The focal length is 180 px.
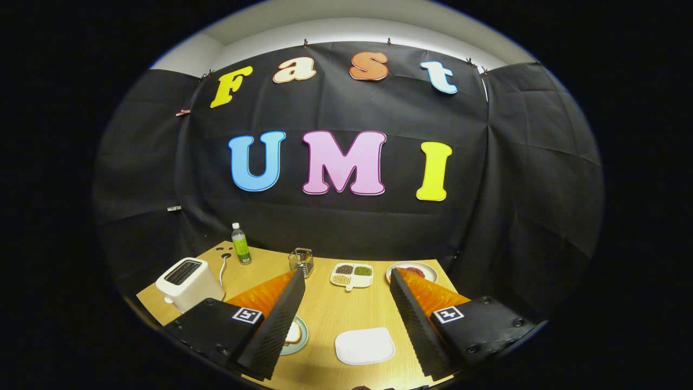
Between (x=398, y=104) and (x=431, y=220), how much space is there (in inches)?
25.40

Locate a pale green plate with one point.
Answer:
(304,335)

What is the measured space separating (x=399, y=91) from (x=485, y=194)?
0.728 meters

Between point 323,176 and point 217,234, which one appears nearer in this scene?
point 323,176

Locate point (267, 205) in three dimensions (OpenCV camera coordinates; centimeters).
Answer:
(-40.3, 1.4, 78.9)

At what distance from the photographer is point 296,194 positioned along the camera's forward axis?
771 mm

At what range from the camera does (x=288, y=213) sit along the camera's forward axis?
79.2 centimetres

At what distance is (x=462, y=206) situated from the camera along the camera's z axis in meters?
0.774

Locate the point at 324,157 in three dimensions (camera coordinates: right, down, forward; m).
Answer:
(-0.115, -0.217, 0.727)

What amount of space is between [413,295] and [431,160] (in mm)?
767

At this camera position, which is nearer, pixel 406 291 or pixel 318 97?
pixel 406 291

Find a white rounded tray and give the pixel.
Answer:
[364,346]

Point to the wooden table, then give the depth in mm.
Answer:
(324,314), 410 mm

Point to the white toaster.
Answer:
(188,280)

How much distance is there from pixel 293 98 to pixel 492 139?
1.045m

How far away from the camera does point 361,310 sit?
43.8 centimetres

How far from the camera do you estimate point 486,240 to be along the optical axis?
69.6 cm

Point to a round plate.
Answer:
(412, 270)

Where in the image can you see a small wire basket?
(300, 261)

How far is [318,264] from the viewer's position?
0.721m

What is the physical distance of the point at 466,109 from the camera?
2.171 feet

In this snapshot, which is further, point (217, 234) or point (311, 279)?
point (217, 234)

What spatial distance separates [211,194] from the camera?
31.06 inches
